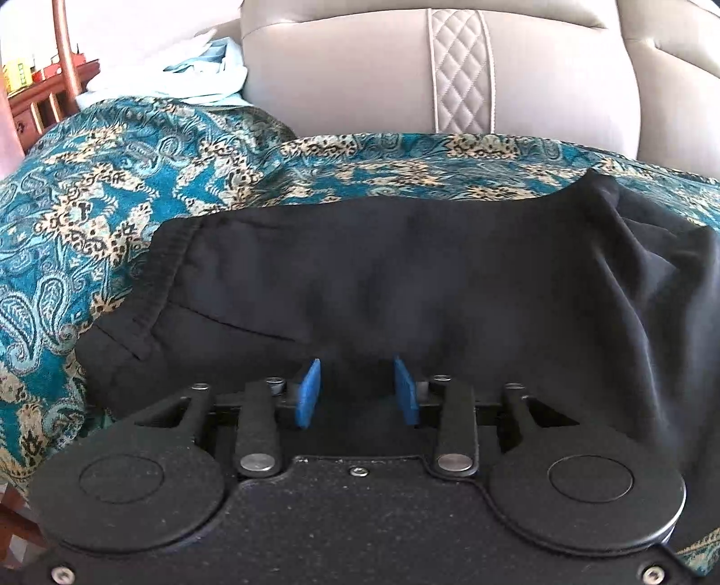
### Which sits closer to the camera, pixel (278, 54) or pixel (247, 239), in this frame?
pixel (247, 239)

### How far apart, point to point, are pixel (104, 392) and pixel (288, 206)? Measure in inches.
6.6in

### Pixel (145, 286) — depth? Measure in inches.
7.7in

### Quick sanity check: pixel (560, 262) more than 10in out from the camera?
no

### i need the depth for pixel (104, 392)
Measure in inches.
5.7in

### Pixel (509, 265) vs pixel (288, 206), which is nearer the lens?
pixel (509, 265)

